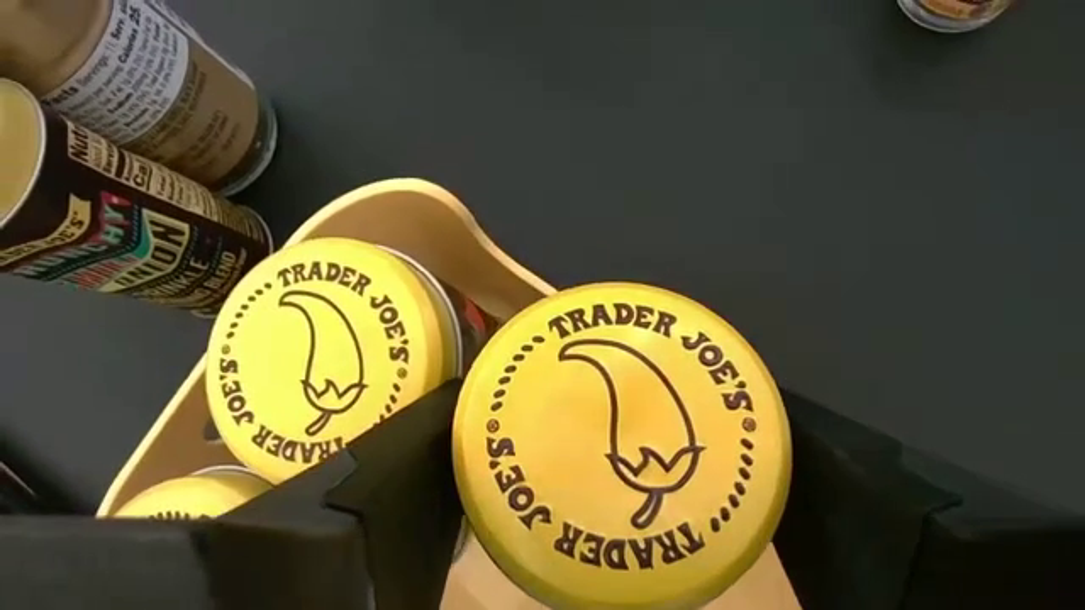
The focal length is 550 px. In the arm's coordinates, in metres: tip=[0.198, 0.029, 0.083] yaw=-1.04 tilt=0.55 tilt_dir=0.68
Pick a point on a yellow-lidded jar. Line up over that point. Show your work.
Yellow-lidded jar: pixel (619, 444)
Spot straight below the gripper: (597, 406)
Error right in the picture: about 0.003 m
Error up in the picture: about -0.006 m
Picture right, in the arm's axes = (cos(yaw), sin(yaw)) = (cos(-1.04), sin(-1.04)) = (0.506, -0.862)
Picture up, in the arm's axes = (-sin(yaw), cos(yaw)) = (0.862, 0.506)
Move = error right * picture right + error up * picture up = 0.003 * (0.506, -0.862) + (-0.006) * (0.862, 0.506) = (-0.004, -0.006) m
Goal = tip + move = (0.198, 0.029) + (-0.004, -0.006) = (0.194, 0.023) m
Distance to move = sqrt((-0.004)^2 + (-0.006)^2) = 0.007 m
Already lined up (within 0.02 m)? 0.007 < 0.02, so yes
